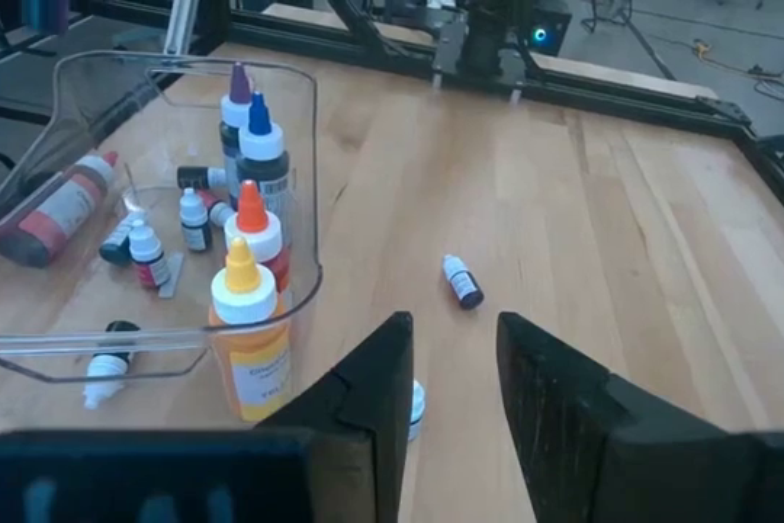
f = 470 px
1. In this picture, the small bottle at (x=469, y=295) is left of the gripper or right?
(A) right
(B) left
(A)
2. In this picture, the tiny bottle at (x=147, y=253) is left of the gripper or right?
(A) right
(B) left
(B)
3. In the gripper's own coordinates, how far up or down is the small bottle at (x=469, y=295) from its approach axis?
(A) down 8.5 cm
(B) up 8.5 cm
(A)
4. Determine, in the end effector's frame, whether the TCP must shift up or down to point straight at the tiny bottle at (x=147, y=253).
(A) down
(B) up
(A)
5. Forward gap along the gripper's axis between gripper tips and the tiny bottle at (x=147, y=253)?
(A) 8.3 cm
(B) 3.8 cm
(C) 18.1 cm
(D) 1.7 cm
(C)
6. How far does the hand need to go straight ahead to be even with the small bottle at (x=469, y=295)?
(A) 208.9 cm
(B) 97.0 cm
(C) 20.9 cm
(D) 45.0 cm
(C)
